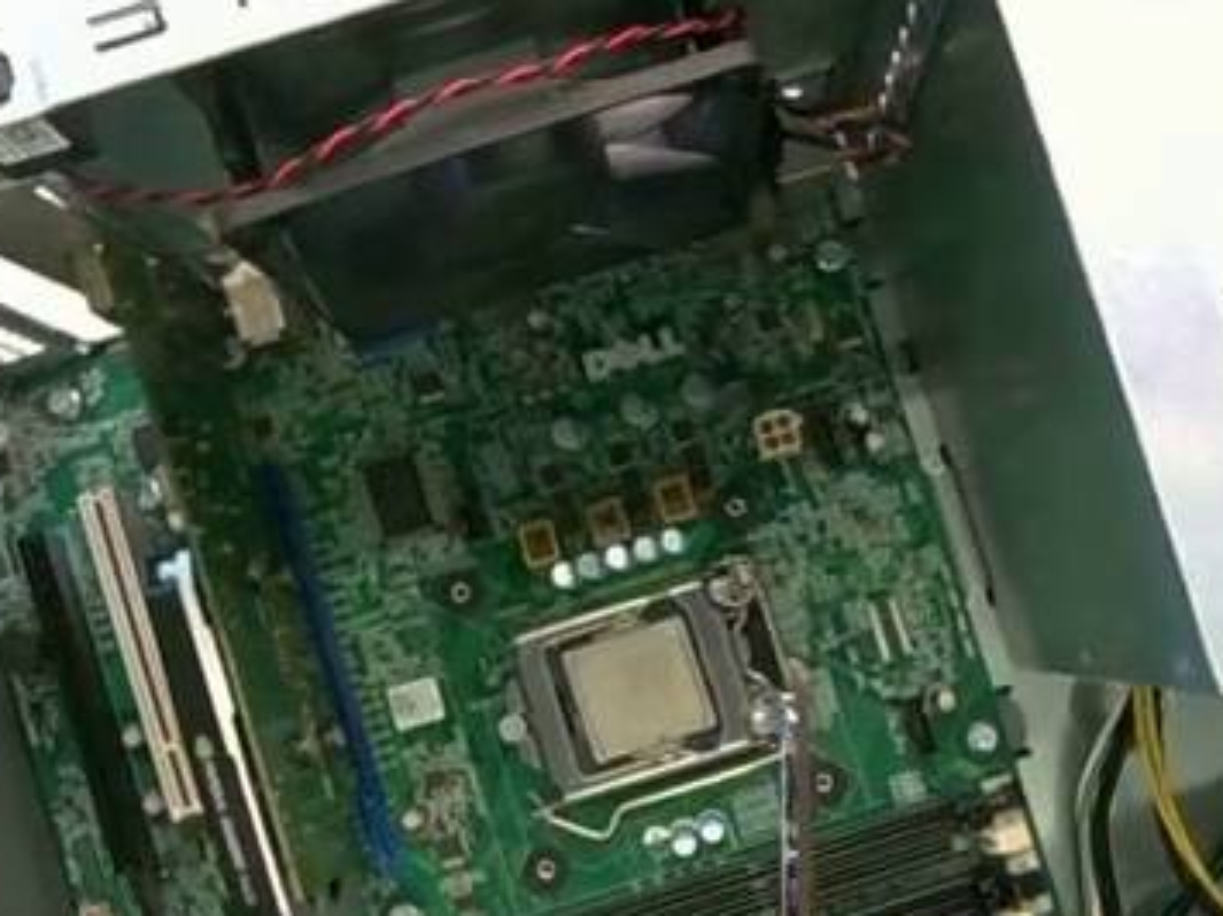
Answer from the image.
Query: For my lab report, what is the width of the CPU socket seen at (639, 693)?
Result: ~0.047 metres
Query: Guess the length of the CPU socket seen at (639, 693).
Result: ~0.066 metres
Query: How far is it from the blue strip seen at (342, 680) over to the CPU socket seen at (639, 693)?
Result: ~0.075 metres
